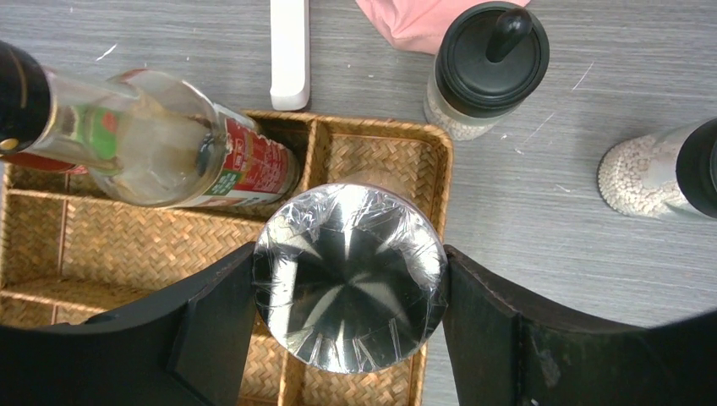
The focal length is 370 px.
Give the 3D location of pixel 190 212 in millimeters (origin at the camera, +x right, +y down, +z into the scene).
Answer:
(-137, 4, 307)

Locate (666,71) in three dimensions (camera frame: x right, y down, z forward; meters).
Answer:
(0.257, -0.112, 0.297)

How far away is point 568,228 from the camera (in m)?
0.307

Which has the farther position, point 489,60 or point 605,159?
point 605,159

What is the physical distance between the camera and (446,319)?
0.131m

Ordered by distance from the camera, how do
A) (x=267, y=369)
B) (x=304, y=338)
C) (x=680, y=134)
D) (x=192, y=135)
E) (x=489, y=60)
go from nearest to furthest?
(x=304, y=338), (x=192, y=135), (x=489, y=60), (x=680, y=134), (x=267, y=369)

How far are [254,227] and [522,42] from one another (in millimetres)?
251

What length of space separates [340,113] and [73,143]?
233 millimetres

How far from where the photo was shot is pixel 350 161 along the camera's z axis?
0.324 meters

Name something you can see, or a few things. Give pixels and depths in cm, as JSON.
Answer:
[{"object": "silver-lidded shaker", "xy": [350, 275], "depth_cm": 12.0}, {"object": "black-lidded shaker", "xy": [489, 68], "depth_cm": 20.5}]

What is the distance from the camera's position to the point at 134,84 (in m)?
0.148

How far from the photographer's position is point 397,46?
0.313m

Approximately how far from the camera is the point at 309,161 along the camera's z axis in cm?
26.6

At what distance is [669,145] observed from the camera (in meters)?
0.231

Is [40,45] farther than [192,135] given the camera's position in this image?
Yes

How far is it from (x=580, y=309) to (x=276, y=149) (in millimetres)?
281

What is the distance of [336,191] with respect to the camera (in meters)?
0.119
